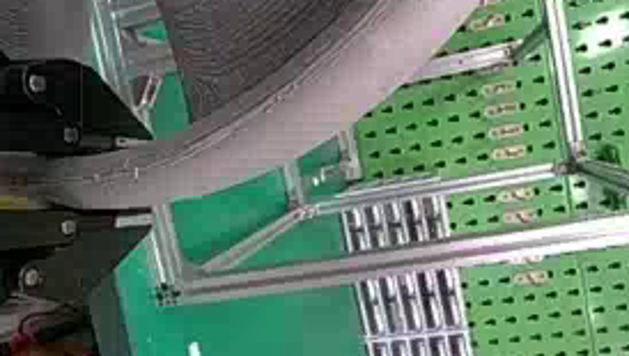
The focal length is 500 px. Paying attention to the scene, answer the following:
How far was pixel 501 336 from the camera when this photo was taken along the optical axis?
116.8cm

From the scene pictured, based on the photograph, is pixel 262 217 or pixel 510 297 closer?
pixel 262 217

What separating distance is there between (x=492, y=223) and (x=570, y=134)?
51.0 centimetres

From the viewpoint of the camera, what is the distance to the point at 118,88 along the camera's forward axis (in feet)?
1.352

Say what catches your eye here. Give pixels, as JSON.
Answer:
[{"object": "wheel", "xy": [366, 74]}]

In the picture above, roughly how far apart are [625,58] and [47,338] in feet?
4.292

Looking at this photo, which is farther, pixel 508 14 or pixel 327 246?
pixel 508 14

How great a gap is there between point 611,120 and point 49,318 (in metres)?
1.208

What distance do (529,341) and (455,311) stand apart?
10.62 inches

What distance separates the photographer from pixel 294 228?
2.727ft

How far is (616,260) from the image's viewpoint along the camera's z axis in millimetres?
1081

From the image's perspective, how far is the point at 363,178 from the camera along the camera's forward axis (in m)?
1.212

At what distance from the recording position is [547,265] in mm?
1121

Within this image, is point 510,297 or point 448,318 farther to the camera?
point 510,297

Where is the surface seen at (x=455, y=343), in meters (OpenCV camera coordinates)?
(0.304, 0.355, 1.039)

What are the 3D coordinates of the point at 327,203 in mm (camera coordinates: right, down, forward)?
(22, 40, 792)

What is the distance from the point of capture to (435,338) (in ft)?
3.438

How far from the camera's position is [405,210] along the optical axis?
103.4 centimetres
